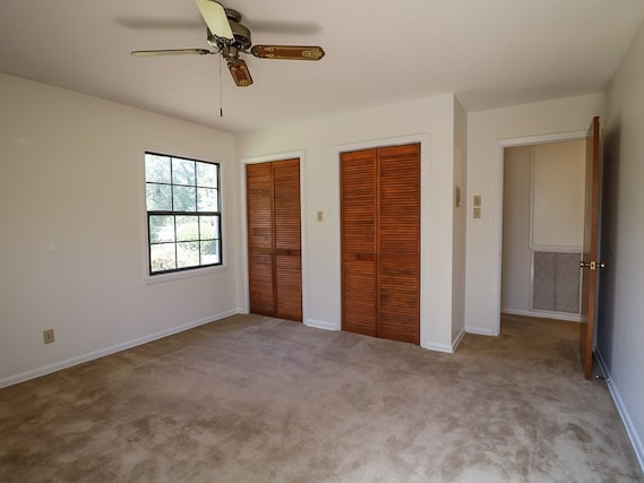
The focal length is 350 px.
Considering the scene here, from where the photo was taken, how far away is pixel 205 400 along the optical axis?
97.5 inches

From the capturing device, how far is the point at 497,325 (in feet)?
11.9

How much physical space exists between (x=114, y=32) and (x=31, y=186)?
1.54m

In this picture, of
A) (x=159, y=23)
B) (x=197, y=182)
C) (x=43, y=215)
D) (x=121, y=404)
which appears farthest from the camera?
(x=197, y=182)

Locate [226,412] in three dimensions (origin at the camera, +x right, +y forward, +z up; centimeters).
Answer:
(-63, 232, -113)

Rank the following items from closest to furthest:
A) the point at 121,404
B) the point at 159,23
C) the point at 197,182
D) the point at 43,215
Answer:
1. the point at 159,23
2. the point at 121,404
3. the point at 43,215
4. the point at 197,182

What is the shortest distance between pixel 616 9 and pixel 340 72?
1.65m

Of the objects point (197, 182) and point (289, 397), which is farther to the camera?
point (197, 182)

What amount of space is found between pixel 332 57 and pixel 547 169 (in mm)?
3239

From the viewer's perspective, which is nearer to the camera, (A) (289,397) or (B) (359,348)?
(A) (289,397)

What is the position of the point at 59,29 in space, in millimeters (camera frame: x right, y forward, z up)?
(-1531, 2082, 1238)

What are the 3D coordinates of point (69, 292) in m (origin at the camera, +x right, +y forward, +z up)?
(-2.19, 3.09, -0.44)

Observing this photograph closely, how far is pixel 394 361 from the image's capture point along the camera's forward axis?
304 cm

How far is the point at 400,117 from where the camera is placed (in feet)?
10.9

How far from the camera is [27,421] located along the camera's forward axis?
228 centimetres

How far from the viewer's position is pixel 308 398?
2462 millimetres

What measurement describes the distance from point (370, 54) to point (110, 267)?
2969 millimetres

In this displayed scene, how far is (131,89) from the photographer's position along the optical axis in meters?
3.02

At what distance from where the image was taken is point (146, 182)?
367 cm

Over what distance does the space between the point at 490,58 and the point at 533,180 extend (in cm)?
242

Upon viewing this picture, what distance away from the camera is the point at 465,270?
12.1 feet

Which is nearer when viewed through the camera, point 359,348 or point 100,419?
point 100,419

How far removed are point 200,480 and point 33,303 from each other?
2.19m
